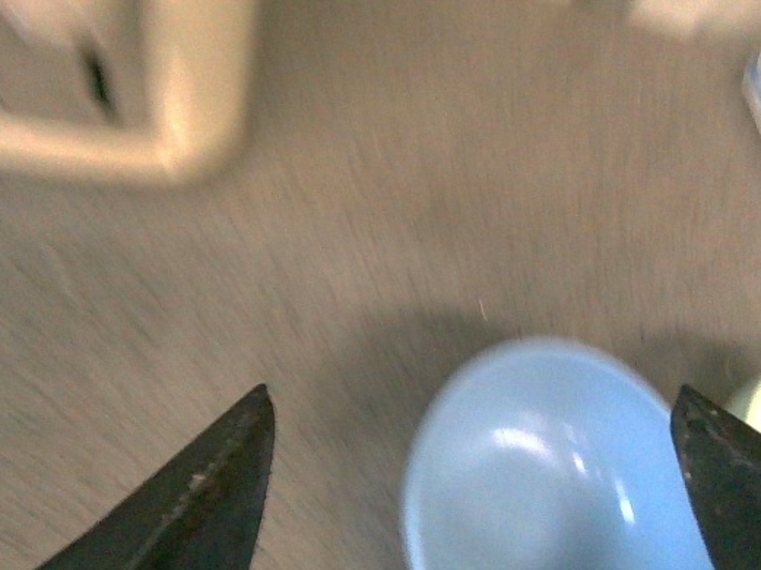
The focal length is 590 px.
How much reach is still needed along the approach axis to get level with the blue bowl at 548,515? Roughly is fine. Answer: 13 centimeters
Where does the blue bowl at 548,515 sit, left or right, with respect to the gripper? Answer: Right
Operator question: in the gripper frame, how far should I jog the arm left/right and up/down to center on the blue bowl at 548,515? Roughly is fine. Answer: Right by 6 centimeters and down by 19 centimeters
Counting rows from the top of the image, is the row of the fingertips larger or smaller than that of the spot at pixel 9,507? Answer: Smaller
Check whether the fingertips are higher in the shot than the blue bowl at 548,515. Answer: Yes
